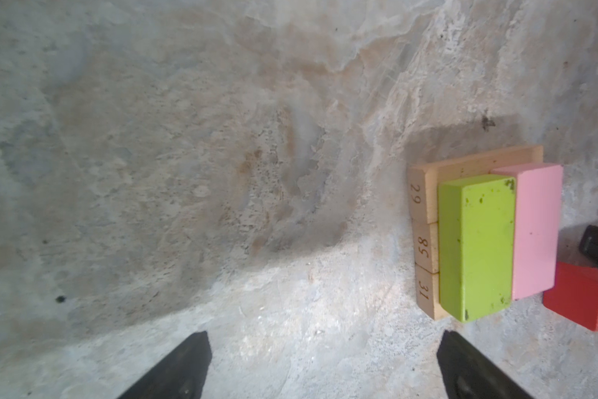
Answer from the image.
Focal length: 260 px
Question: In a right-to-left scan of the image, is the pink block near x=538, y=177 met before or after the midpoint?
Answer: Before

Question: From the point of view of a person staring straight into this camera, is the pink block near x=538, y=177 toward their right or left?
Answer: Left

